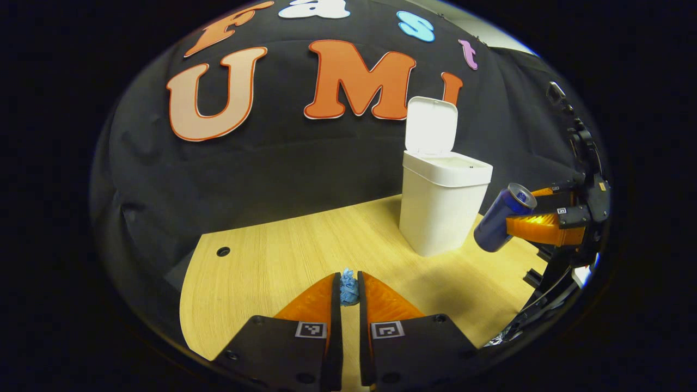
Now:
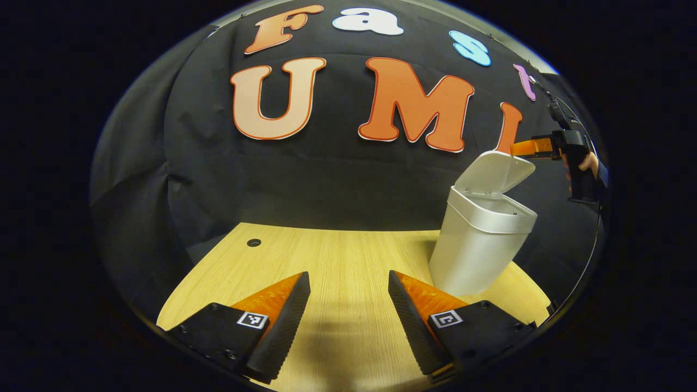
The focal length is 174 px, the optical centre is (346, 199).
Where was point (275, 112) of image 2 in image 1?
[214, 109]
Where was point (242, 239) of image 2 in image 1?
[211, 251]
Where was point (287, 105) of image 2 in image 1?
[226, 98]
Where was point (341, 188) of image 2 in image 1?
[295, 173]
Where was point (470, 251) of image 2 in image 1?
[439, 210]
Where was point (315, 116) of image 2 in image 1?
[257, 105]
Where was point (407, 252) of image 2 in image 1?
[374, 222]
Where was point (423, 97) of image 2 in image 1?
[366, 72]
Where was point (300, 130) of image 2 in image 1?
[243, 122]
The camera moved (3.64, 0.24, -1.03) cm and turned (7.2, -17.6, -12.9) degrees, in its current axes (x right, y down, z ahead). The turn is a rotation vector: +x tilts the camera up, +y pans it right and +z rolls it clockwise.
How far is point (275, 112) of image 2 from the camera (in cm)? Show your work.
Same point in image 1: (214, 109)
Lens distortion: too large to triangulate
Depth by eye ~ 40.6 cm
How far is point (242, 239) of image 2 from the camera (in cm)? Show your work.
Same point in image 1: (211, 251)
Lens distortion: too large to triangulate
Depth by eye ~ 55.9 cm
